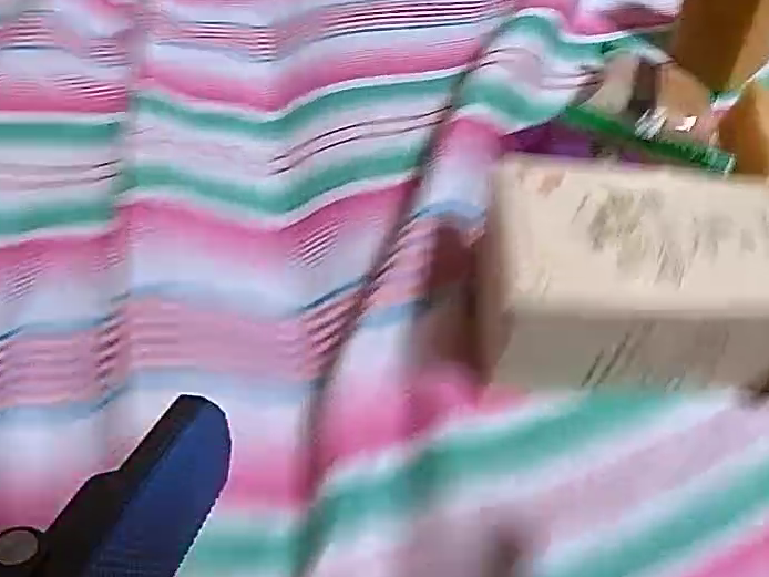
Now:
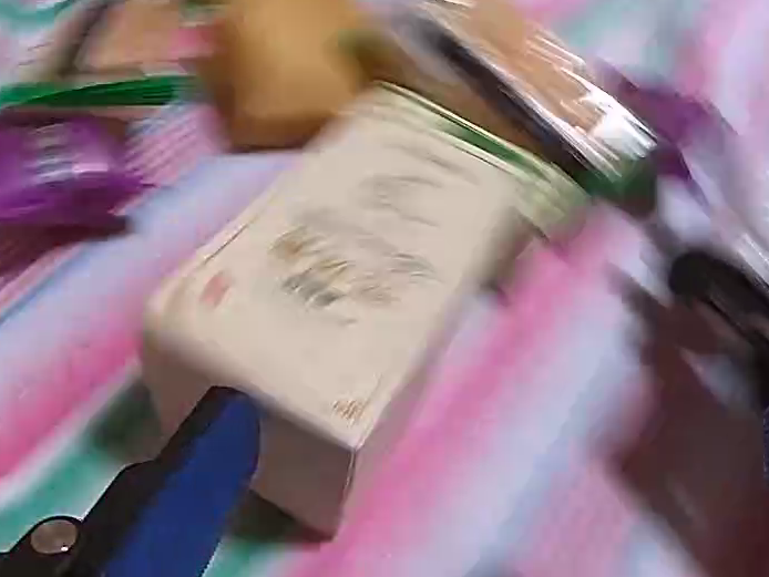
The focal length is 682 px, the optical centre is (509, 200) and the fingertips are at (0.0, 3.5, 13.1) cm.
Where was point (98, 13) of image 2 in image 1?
[647, 73]
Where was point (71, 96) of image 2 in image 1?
[640, 140]
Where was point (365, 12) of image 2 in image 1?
out of view
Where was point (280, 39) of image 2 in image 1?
out of view
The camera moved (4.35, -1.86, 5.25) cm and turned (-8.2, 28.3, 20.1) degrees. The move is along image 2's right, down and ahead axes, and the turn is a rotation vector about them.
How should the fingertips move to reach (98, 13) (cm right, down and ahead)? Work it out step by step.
In image 1: (647, 73)
Lens distortion: too large to triangulate
Estimated depth: about 20.7 cm
Right of the camera: about -14.9 cm
Down from the camera: about -6.8 cm
From the fingertips = (right, down, depth) - fingertips = (-14.9, -6.8, 20.7) - (0.0, 3.5, 13.1) = (-14.9, -10.3, 7.6) cm
Would closing now pinch that exact spot? no
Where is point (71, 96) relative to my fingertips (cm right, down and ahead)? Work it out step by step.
In image 1: (640, 140)
Lens distortion: too large to triangulate
Estimated depth: about 17.2 cm
Right of the camera: about -13.1 cm
Down from the camera: about -3.1 cm
From the fingertips = (right, down, depth) - fingertips = (-13.1, -3.1, 17.2) - (0.0, 3.5, 13.1) = (-13.1, -6.6, 4.1) cm
Would closing now pinch that exact spot? no
